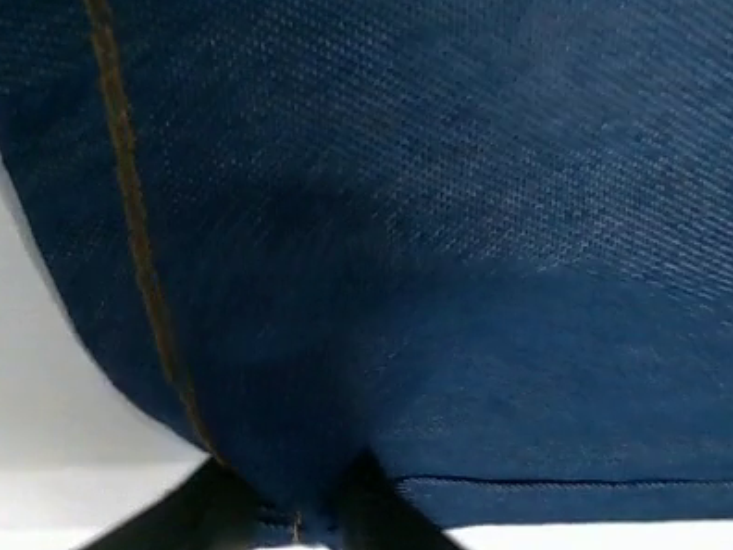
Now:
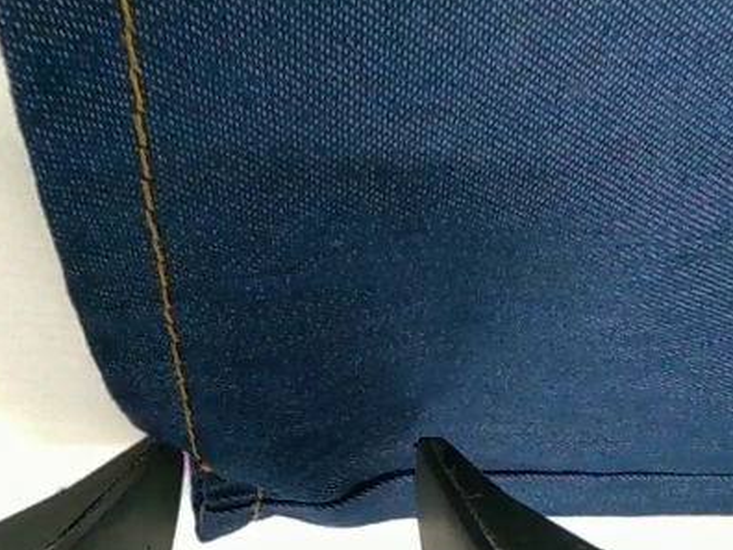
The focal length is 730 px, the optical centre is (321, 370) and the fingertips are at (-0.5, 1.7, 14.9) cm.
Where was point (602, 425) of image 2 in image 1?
[620, 439]
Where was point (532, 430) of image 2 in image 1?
[545, 443]
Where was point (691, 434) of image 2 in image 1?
[710, 443]
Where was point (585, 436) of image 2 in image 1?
[602, 449]
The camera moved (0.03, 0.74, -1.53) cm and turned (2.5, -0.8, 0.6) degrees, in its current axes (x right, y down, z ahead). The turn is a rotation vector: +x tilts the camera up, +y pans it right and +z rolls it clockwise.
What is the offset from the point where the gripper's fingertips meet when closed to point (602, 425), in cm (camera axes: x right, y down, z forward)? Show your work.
Same point in image 1: (620, 439)
Lens distortion: small
With the camera's turn undone = (620, 439) rotated by (-2.5, 0.8, -0.6) degrees = (634, 469)
Disparity in y = 469 - 425 = 44 px
Pixels from centre = 469 - 370 = 99 px
Depth = (focal length * move down - pixels from centre * move ahead) / disparity = (730 * 0.74 - 99 * (-1.53)) / 44 = (540.2 - (-151.47)) / 44 = 691.67 / 44 = 15.7 cm
Right of the camera = (x - centre x) * depth / focal length = (602 - 321) * 15.7 / 730 = 6.0 cm
Down from the camera = (y - centre y) * depth / focal length = (425 - 370) * 15.7 / 730 = 1.2 cm
Offset = (right, down, depth) - fingertips = (6.0, 1.2, 15.7) - (-0.5, 1.7, 14.9) = (6.5, -0.5, 0.8) cm
Between the fingers? no
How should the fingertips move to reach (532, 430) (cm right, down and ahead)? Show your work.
Same point in image 1: (545, 443)
Lens distortion: small
With the camera's turn undone = (545, 443) rotated by (-2.5, 0.8, -0.6) degrees = (558, 473)
Disparity in y = 473 - 430 = 43 px
Pixels from centre = 473 - 370 = 103 px
Depth = (focal length * move down - pixels from centre * move ahead) / disparity = (730 * 0.74 - 103 * (-1.53)) / 43 = (540.2 - (-157.59)) / 43 = 697.79 / 43 = 16.2 cm
Right of the camera = (x - centre x) * depth / focal length = (532 - 321) * 16.2 / 730 = 4.7 cm
Down from the camera = (y - centre y) * depth / focal length = (430 - 370) * 16.2 / 730 = 1.3 cm
Offset = (right, down, depth) - fingertips = (4.7, 1.3, 16.2) - (-0.5, 1.7, 14.9) = (5.2, -0.4, 1.3) cm
Between the fingers? no
